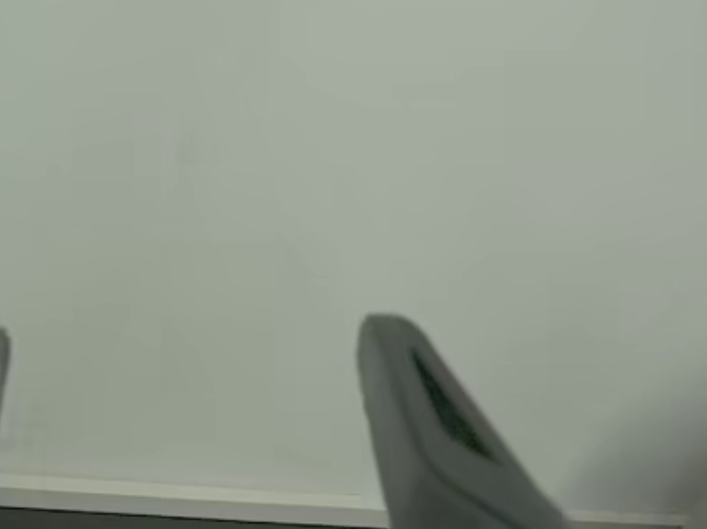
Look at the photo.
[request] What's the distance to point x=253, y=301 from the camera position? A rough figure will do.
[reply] 0.65 m
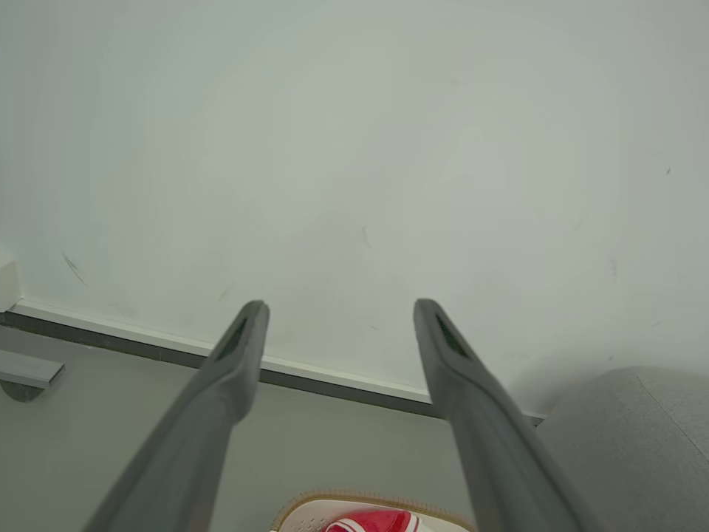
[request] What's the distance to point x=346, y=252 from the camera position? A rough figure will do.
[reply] 0.61 m
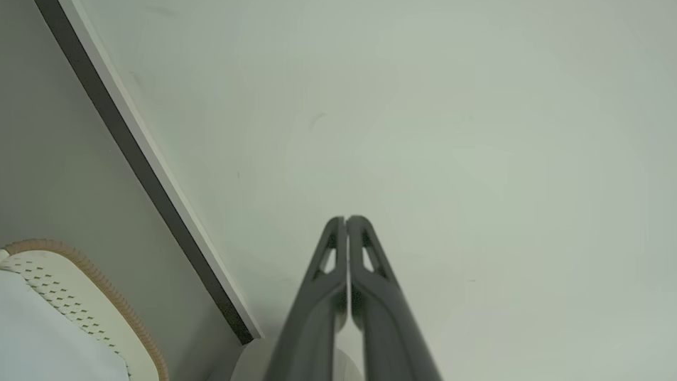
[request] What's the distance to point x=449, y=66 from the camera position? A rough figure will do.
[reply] 0.51 m
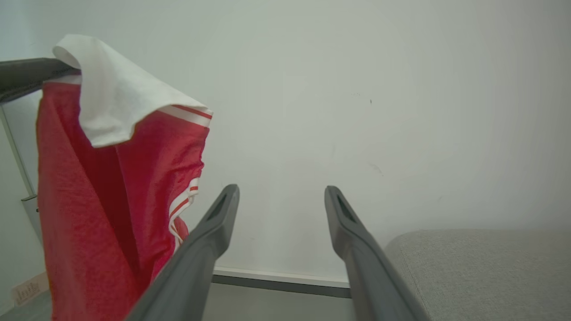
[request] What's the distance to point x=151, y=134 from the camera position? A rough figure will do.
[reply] 0.20 m
